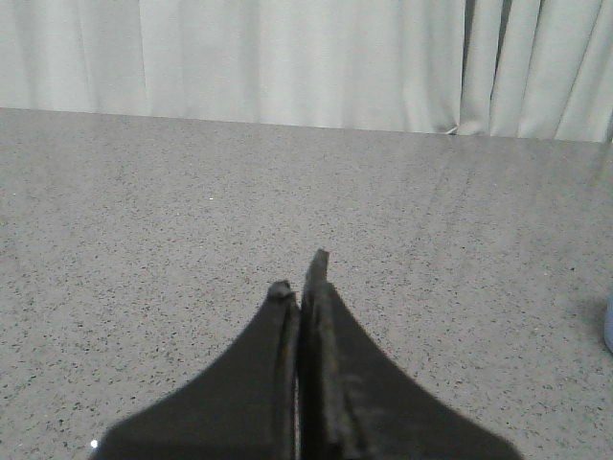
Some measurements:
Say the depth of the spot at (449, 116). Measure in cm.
It's 80.9 cm away.

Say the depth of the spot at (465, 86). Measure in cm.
It's 78.3 cm away.

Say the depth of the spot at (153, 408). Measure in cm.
It's 6.5 cm away.

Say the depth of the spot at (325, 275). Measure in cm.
It's 13.5 cm away.

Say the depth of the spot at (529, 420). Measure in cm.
It's 31.9 cm away.

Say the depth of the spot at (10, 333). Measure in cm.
It's 35.5 cm away.

